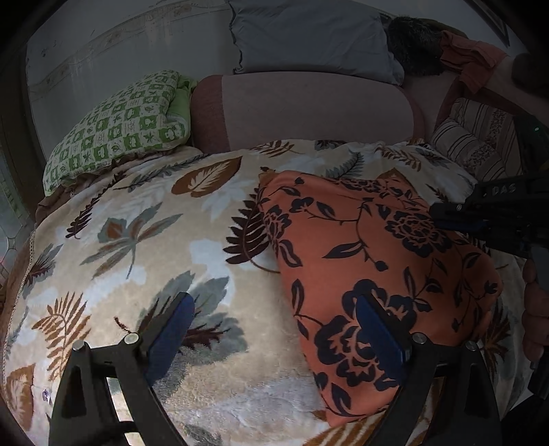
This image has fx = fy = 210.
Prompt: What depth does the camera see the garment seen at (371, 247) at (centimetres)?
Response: Approximately 17.3 cm

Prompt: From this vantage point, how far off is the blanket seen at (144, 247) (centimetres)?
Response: Approximately 25.5 cm

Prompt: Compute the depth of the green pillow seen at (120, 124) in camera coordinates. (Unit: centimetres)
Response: Approximately 34.9 cm

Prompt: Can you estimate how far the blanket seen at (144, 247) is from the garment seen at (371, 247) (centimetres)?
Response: Approximately 28.0 cm

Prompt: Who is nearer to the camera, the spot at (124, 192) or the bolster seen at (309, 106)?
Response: The spot at (124, 192)

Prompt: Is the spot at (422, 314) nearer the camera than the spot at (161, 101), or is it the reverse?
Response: The spot at (422, 314)

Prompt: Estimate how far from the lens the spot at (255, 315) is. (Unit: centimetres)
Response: Approximately 19.2 cm

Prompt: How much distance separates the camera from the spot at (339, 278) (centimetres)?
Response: Approximately 15.5 cm

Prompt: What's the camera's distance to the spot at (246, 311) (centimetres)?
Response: Approximately 19.6 cm

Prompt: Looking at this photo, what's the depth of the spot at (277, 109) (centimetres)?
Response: Approximately 48.2 cm

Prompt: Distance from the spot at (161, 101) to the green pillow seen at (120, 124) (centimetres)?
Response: Approximately 11.2 cm

